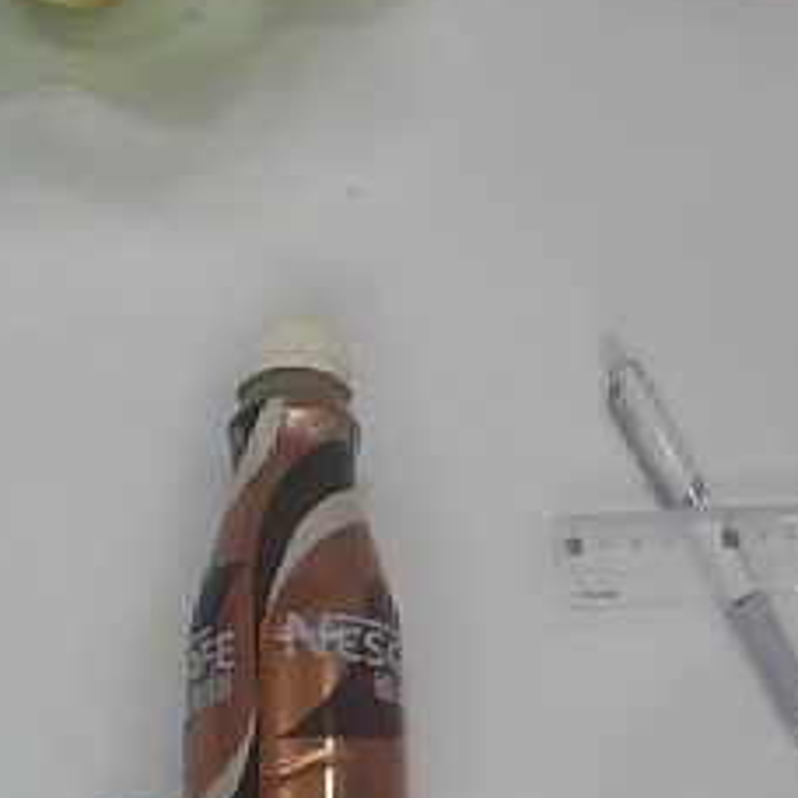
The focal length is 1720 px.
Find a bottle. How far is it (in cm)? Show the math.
Location: (295, 733)
Endpoints: (194, 621), (397, 621)
Size in pixels = 397 - 194 = 203 px
True size ~ 5.3 cm
Depth = focal length * true size / size in pixels = 1720 * 5.3 / 203 = 44.9 cm
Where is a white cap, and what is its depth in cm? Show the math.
Location: (295, 344)
Endpoints: (251, 345), (348, 355)
Size in pixels = sqrt((348 - 251)**2 + (355 - 345)**2) = 98 px
True size ~ 2.8 cm
Depth = focal length * true size / size in pixels = 1720 * 2.8 / 98 = 49.1 cm
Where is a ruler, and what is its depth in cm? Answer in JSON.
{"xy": [621, 558], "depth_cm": 52.0}
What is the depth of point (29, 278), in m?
0.52
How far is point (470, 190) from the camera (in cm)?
56.1
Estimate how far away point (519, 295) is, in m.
0.55
